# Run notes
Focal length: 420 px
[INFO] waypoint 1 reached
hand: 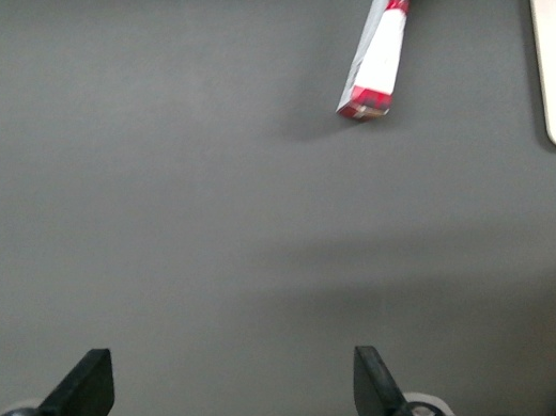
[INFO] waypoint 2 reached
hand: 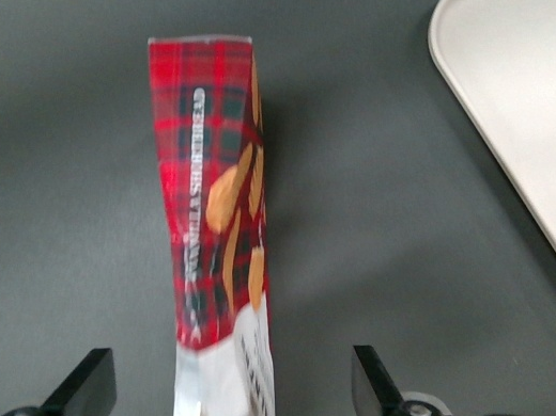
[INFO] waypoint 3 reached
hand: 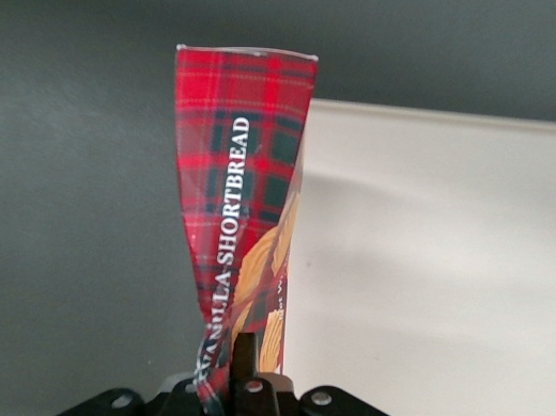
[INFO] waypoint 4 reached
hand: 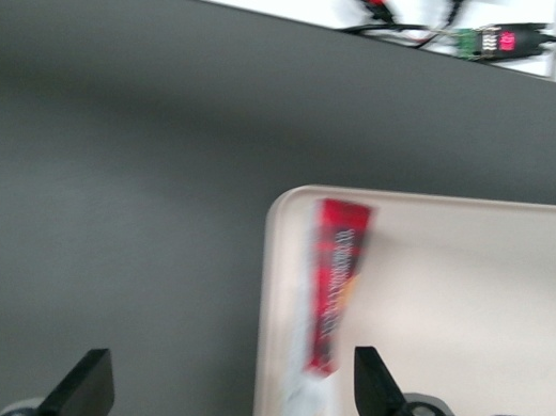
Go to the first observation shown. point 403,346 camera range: 562 millimeters
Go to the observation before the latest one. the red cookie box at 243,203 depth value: 115 millimeters
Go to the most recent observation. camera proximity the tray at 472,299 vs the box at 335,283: the box
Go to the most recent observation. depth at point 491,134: 424 millimeters
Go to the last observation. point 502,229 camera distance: 414 millimeters
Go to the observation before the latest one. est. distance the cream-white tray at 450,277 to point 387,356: 84 millimeters
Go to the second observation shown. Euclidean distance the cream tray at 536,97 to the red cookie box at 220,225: 231 millimeters
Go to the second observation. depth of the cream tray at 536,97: 270 millimeters
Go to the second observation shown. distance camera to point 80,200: 256 millimeters
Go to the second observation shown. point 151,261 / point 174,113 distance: 136 millimeters
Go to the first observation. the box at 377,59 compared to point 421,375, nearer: the box at 377,59
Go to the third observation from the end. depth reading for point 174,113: 148 millimeters
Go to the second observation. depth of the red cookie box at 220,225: 154 millimeters
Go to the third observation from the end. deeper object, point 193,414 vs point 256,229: point 256,229
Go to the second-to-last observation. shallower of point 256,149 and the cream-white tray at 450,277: point 256,149
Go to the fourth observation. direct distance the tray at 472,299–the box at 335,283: 173 millimeters
